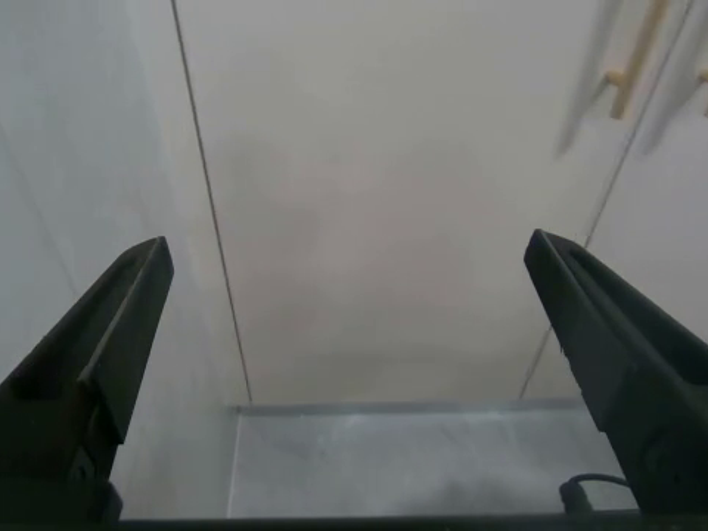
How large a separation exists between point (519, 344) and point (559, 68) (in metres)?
0.360

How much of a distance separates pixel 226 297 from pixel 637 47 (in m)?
0.438

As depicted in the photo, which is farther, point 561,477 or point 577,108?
point 561,477

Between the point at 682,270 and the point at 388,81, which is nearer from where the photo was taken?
the point at 388,81

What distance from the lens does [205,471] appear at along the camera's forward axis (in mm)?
549

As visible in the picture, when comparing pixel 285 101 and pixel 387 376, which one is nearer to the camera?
pixel 285 101

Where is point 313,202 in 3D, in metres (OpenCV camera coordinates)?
(-0.040, -0.060, 0.461)

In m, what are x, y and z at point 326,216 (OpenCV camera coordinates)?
(-0.028, -0.049, 0.473)

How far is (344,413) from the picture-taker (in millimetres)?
799

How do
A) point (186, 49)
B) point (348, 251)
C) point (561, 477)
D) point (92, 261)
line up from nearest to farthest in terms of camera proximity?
point (92, 261) < point (186, 49) < point (348, 251) < point (561, 477)

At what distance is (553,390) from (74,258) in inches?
26.74

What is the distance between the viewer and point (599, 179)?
482mm

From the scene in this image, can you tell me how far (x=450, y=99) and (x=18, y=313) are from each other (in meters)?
0.351

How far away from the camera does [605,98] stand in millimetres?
428

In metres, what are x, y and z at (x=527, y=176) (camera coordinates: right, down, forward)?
(0.164, -0.085, 0.472)

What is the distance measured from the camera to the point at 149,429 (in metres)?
0.364

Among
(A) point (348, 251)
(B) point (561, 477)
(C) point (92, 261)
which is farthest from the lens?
(B) point (561, 477)

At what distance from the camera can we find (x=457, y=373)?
67.4cm

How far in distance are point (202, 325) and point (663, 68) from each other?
0.496 metres

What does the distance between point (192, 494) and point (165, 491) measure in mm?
99

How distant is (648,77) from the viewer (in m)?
0.421

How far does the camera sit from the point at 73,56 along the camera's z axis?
0.228 m

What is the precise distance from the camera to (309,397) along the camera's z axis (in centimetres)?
66.8
